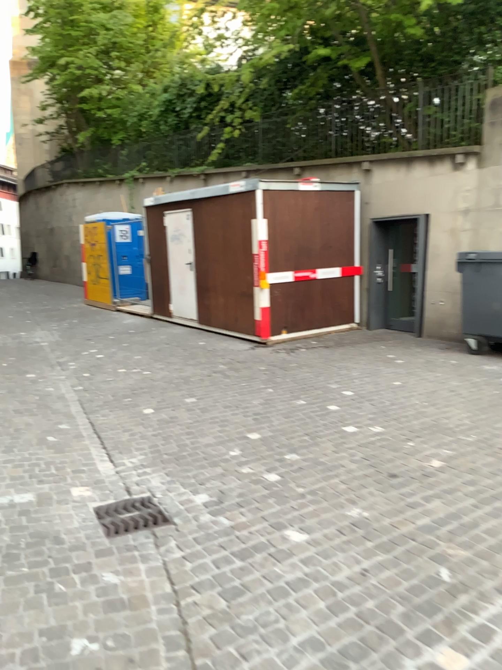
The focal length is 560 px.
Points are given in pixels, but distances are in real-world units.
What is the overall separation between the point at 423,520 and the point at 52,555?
6.44 ft

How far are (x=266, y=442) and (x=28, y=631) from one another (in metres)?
2.43

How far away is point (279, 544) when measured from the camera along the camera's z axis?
2883 millimetres

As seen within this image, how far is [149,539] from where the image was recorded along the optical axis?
2990 mm

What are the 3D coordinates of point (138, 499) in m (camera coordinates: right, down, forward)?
(-0.72, 1.05, 3.51)

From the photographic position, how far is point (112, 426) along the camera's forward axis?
4859 millimetres

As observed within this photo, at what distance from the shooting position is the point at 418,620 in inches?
88.5

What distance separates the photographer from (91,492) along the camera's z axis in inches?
142

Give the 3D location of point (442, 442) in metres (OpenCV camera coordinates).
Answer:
(1.44, 0.83, 4.22)

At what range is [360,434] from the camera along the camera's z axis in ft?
14.7

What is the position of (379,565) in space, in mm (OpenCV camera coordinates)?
(604, 1104, 2643)

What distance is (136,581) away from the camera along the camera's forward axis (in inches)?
101

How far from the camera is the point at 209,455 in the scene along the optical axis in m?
4.20

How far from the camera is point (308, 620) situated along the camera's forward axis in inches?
90.0

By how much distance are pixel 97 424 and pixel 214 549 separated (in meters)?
2.39

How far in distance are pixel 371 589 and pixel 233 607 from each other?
24.4 inches
